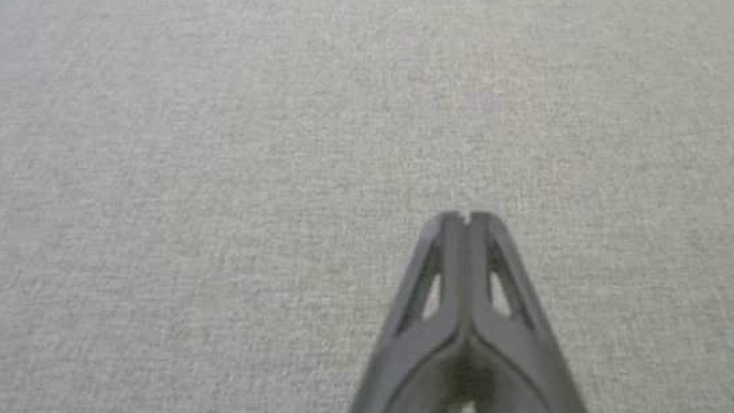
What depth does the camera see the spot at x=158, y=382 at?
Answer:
Around 7.7 inches.
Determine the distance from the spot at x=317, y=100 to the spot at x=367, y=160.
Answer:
Around 1.8 inches.
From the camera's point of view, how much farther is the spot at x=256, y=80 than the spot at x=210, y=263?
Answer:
Around 2.9 inches.
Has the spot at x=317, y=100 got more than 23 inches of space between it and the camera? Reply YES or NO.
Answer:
NO.
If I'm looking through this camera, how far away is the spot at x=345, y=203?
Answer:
Around 9.4 inches.
